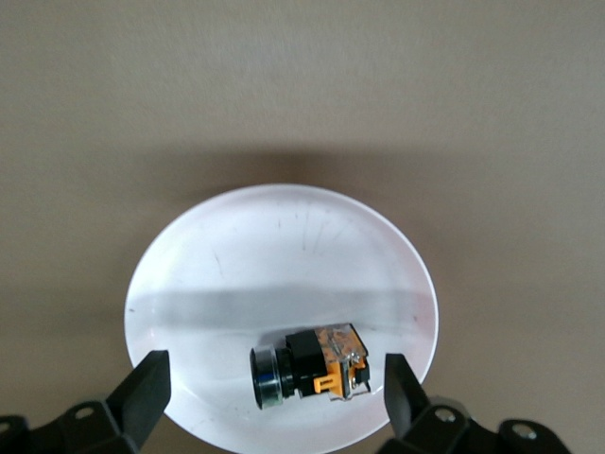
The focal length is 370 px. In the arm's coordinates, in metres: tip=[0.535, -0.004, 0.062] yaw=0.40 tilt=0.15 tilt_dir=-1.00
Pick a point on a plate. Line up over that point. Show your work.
Plate: at (266, 262)
Where the gripper would land: (283, 296)
Error right in the image ≈ -0.010 m
Error up in the image ≈ 0.023 m
Image right, in the arm's axes = (cos(yaw), sin(yaw)) = (cos(0.40), sin(0.40)) = (0.921, 0.389)
Image up, in the arm's axes = (-sin(yaw), cos(yaw)) = (-0.389, 0.921)
Move = error right * image right + error up * image up = -0.010 * (0.921, 0.389) + 0.023 * (-0.389, 0.921) = (-0.018, 0.017) m
Target = tip + move = (0.535, -0.004) + (-0.018, 0.017) = (0.517, 0.013) m
Length of the move = sqrt((-0.018)^2 + 0.017^2) = 0.025 m
Lined up already (within 0.02 m)? 0.025 >= 0.02, so no
